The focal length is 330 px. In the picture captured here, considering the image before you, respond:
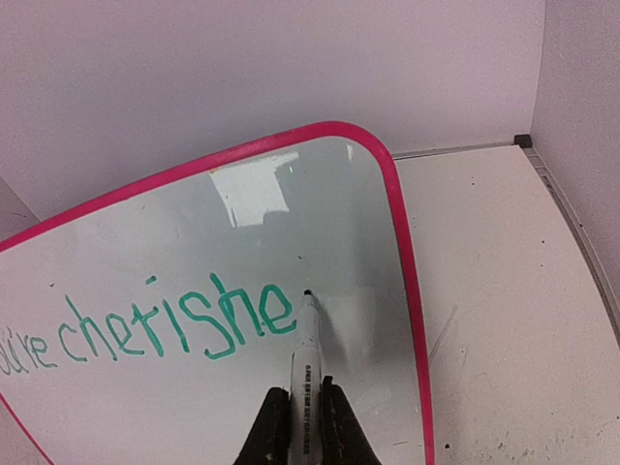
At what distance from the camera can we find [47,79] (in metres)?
0.430

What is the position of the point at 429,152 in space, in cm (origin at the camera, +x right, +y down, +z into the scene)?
(20.8, -13.4, 51.5)

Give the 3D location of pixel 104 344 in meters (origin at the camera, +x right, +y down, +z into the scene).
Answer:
(-0.112, 0.062, 0.158)

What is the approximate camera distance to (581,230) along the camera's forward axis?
1.067 ft

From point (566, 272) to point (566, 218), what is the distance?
0.090 meters

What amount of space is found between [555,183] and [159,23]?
615 millimetres

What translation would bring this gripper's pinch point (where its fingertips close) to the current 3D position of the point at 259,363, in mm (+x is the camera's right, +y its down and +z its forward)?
(-23, 11, 57)

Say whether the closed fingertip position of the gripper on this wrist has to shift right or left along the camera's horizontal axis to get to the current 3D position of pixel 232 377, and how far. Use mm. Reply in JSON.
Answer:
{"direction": "left", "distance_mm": 38}

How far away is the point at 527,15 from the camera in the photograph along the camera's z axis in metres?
0.325

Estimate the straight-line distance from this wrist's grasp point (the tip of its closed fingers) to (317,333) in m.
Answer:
0.029

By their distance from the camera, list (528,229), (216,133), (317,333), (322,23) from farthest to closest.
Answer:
(216,133) → (322,23) → (528,229) → (317,333)

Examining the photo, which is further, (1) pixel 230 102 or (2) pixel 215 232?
(1) pixel 230 102

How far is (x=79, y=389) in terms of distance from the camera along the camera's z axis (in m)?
0.171

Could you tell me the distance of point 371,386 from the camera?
14.8 centimetres

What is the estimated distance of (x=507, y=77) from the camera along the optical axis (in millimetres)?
405

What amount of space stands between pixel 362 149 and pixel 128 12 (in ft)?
1.514

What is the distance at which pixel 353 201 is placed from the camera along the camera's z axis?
0.413 feet

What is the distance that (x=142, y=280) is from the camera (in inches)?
5.71

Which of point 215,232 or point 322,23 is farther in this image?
point 322,23

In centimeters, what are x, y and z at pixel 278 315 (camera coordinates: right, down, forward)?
(-1.1, 3.6, 14.3)

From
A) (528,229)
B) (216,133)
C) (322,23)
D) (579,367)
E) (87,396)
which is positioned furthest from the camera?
(216,133)

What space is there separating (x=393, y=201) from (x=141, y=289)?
0.121 meters

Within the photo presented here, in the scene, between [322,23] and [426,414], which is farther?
[322,23]

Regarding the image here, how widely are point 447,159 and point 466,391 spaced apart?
1.120 ft

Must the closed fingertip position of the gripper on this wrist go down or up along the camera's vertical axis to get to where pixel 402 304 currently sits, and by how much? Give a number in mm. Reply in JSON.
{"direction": "up", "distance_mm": 21}

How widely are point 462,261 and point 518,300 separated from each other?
0.081 m

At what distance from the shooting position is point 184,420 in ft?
0.548
